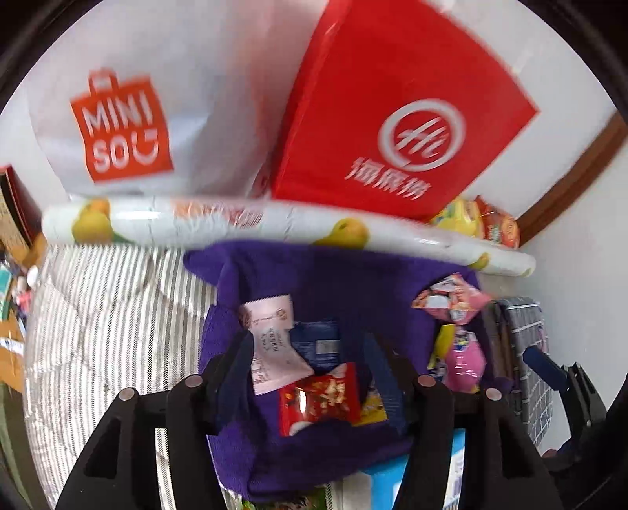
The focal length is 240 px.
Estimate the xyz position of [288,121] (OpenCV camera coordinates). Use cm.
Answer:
(-2.0, -14.5, 19.9)

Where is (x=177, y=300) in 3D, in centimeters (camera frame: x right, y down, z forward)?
(-12.3, 2.6, 20.0)

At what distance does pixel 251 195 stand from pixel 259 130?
0.265 ft

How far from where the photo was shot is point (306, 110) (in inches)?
6.25

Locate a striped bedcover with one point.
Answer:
(101, 322)

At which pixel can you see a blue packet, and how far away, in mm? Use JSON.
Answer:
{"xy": [316, 341], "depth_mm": 203}

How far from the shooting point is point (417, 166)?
0.212 metres

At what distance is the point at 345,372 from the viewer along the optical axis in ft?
0.641

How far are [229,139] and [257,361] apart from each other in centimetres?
18.0

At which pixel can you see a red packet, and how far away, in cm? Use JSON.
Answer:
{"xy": [318, 396], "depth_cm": 17.6}

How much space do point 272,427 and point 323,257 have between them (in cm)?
16.4

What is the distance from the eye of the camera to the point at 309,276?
240 millimetres

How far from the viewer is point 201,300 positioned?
20.8cm

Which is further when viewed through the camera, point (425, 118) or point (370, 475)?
point (425, 118)

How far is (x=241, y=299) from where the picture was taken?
7.70 inches

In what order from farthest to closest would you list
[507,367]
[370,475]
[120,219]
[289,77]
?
[507,367] > [289,77] > [120,219] > [370,475]

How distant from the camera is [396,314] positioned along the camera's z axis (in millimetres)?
265

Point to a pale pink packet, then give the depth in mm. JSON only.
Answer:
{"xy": [270, 341], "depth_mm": 180}

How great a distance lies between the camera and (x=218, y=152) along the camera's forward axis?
169 millimetres

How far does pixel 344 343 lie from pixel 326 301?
0.152 ft

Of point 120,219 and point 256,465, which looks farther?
point 120,219
